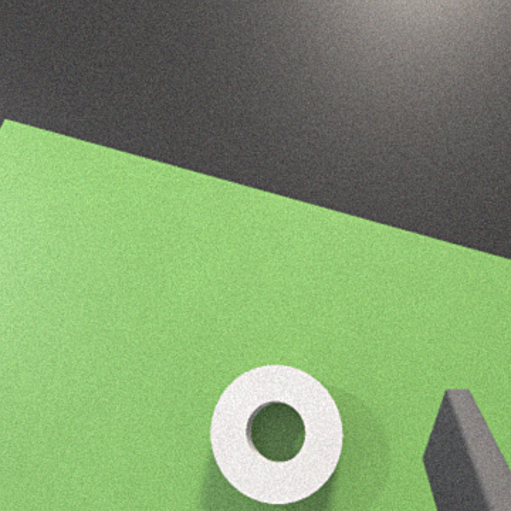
[INFO] end effector approach offset of the roll of tape at (242,446) (inches): 4.5
[INFO] side shift to align with the roll of tape at (242,446) (inches): 0.4 to the right
[INFO] jaw tip to the surface at (240,6) distance (inches): 14.6
[INFO] fingertips → the surface at (210,193) (inches): 10.6
